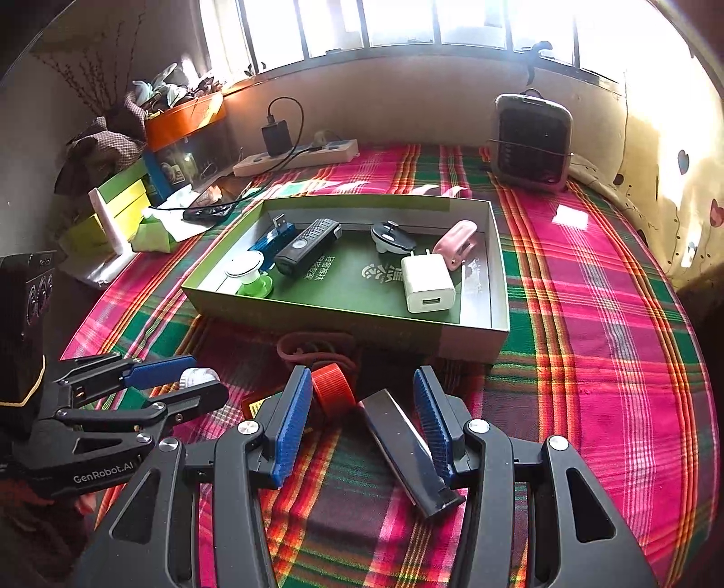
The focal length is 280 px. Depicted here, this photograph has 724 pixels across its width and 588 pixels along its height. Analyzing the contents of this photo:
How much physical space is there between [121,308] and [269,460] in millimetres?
341

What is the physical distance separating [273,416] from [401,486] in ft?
0.265

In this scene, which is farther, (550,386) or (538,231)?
(538,231)

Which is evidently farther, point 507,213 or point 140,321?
point 507,213

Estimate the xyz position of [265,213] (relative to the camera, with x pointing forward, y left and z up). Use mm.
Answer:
(295, 108, 103)

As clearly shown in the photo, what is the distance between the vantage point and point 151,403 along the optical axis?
0.363ft

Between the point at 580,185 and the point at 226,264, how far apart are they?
21.10 inches

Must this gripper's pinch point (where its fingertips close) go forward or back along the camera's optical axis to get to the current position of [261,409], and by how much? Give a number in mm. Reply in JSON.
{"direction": "back", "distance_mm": 37}

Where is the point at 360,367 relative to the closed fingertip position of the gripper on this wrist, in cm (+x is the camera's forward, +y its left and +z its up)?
(4.1, 0.1, -0.3)

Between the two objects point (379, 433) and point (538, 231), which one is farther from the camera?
point (538, 231)

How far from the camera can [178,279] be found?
0.276 meters

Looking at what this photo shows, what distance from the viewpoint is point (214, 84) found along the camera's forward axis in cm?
43.9

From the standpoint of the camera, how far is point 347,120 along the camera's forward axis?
1.641 feet

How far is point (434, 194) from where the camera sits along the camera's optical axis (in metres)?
0.311

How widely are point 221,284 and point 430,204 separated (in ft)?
0.694

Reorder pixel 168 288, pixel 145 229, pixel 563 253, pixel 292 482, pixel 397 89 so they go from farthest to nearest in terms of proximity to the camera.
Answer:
pixel 397 89 → pixel 145 229 → pixel 168 288 → pixel 563 253 → pixel 292 482

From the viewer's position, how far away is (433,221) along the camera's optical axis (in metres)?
0.252

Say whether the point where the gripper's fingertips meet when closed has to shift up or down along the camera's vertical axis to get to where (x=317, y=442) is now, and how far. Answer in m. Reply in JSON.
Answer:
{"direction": "down", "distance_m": 0.041}

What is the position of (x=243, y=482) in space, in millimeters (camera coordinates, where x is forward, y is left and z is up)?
(55, 29, -45)

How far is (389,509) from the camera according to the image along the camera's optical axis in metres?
0.110

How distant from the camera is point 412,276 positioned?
0.189 m

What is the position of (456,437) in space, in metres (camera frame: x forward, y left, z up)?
(0.072, -0.029, -0.039)

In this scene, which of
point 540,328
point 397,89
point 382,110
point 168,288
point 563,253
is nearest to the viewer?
point 540,328

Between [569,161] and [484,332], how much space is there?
319 millimetres

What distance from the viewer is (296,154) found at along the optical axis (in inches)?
17.77

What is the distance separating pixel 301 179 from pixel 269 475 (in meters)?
0.432

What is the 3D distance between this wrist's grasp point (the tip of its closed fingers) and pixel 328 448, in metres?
0.048
